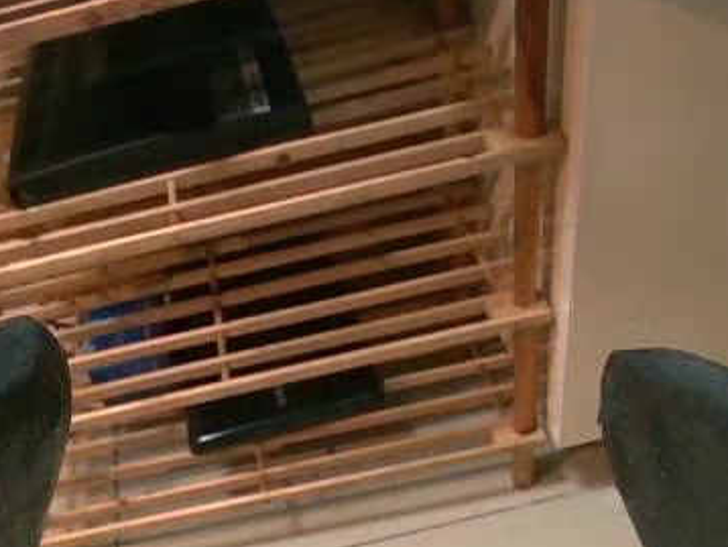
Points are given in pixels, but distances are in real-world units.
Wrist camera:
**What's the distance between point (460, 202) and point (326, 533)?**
around 37.5 cm

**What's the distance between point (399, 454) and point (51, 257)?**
around 46.3 cm

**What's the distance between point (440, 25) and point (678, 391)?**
around 68.1 cm

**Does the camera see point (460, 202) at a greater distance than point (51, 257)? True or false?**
true

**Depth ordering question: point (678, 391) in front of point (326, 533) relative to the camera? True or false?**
true

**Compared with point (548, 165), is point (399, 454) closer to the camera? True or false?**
false

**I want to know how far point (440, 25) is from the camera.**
around 72.8 cm

